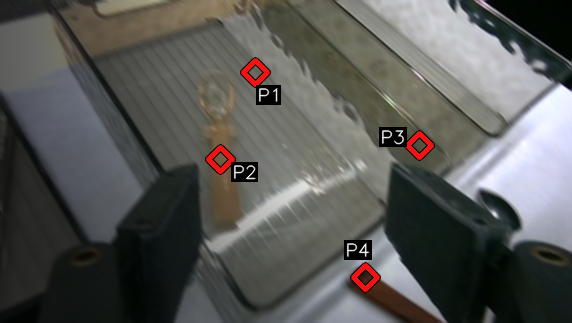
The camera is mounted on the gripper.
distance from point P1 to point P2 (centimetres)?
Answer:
11.2 cm
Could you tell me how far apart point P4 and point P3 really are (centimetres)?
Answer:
9.4 cm
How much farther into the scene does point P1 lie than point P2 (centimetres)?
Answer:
7.4 cm
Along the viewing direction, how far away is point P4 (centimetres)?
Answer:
23.2 cm
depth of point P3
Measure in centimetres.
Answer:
22.6 cm
